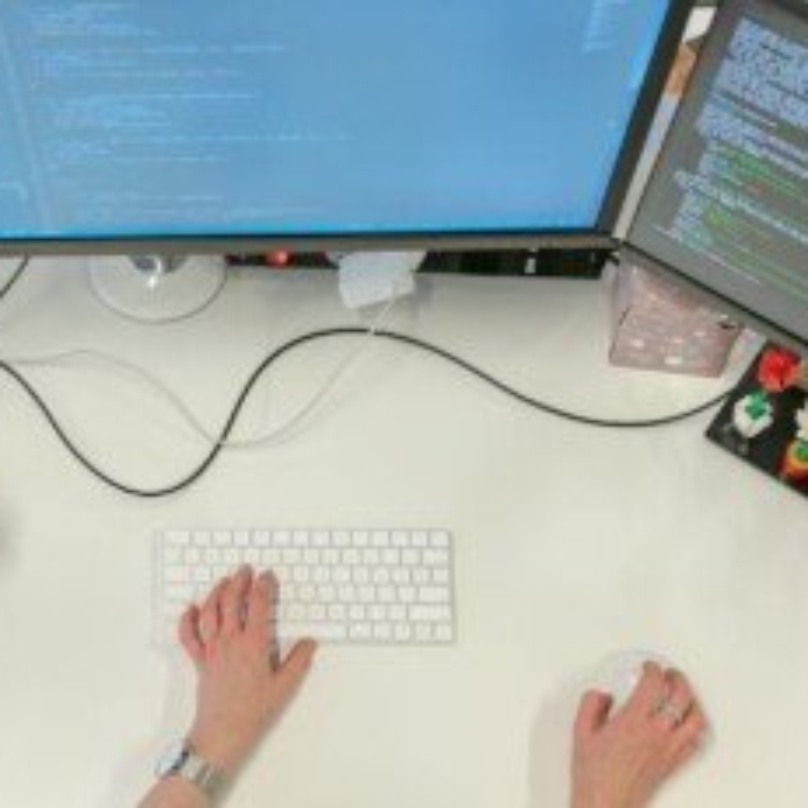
Determine the length of the white keyboard at 323,582. (in cm) Reply in plain English.
My estimate is 27 cm.

How far off is the white cable at 176,397 from whoever took this picture (cm)? Reply in plain English.
The camera is 209 cm from the white cable at 176,397.

how far is it the white cable at 176,397 to the black cable at 264,372
(in cm) Reply in plain English.
My estimate is 9 cm.

